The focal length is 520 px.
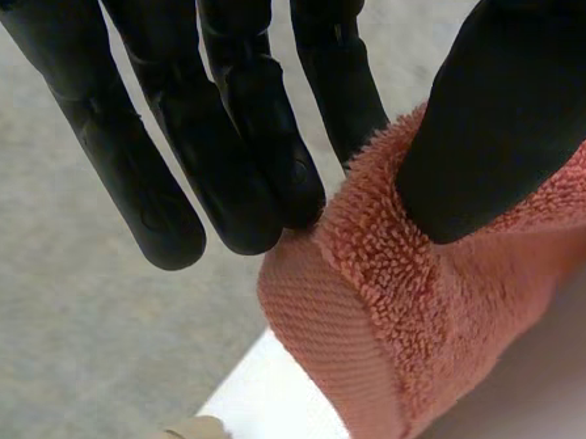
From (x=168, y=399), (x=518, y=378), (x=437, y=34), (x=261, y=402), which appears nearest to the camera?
(x=518, y=378)

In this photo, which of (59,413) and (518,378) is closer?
(518,378)

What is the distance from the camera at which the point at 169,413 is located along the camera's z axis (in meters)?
0.67

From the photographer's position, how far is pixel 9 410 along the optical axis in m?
0.60

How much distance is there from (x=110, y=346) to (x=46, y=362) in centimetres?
7.5

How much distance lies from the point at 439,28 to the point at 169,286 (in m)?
0.55

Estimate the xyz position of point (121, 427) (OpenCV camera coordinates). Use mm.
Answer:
(-222, 270, 651)

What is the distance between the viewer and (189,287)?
0.67 meters

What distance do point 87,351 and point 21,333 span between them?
3.02 inches

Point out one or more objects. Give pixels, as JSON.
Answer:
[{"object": "towel", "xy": [412, 295]}]

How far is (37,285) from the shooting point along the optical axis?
608mm

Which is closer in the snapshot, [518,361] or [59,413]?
[518,361]

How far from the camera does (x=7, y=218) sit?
0.59m

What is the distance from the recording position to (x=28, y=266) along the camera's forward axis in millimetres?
603

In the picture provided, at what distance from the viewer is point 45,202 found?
60.7cm

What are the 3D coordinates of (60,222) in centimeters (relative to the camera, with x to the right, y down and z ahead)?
(-27.3, 0.4, 61.4)

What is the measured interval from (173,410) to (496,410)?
0.47 meters

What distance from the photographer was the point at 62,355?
621 millimetres
